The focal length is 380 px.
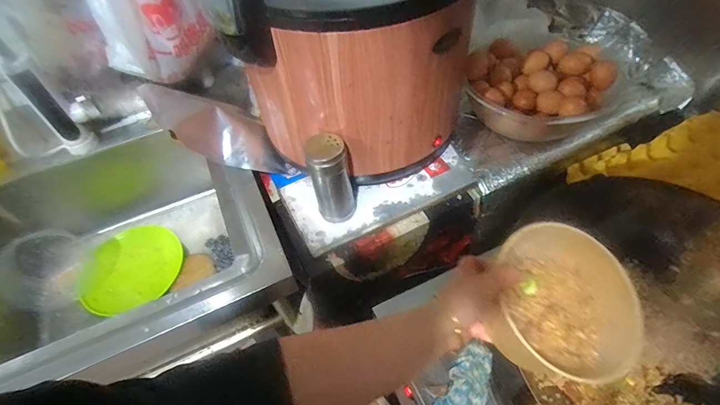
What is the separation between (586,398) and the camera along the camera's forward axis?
0.48m

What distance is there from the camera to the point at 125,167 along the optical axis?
2.818ft

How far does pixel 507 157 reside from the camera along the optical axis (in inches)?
29.26

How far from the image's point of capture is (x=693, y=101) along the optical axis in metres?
0.81

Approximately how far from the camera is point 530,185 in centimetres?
75.4

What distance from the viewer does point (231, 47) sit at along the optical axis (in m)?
0.66

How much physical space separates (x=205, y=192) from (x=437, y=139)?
24.01 inches

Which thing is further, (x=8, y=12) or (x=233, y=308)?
(x=8, y=12)

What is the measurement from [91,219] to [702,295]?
1.08m

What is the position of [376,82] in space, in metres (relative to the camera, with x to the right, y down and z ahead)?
(0.022, -0.164, 0.525)

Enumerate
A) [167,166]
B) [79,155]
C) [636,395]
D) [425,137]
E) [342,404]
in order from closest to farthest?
[342,404], [636,395], [425,137], [79,155], [167,166]

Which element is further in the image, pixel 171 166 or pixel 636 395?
pixel 171 166

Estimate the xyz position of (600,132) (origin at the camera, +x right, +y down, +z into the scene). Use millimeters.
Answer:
(487, -142, 777)

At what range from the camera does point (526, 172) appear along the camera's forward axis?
2.395 feet

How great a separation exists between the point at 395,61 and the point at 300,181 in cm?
31.2

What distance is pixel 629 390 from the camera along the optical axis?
1.638ft

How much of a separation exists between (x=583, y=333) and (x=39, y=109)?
0.95 metres

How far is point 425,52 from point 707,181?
0.60 m

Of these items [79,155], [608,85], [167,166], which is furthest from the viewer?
[167,166]

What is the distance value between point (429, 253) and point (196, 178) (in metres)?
0.59

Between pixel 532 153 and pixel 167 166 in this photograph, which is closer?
pixel 532 153

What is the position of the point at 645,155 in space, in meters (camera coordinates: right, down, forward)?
(0.545, -0.089, 0.730)

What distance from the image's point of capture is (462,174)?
28.47 inches
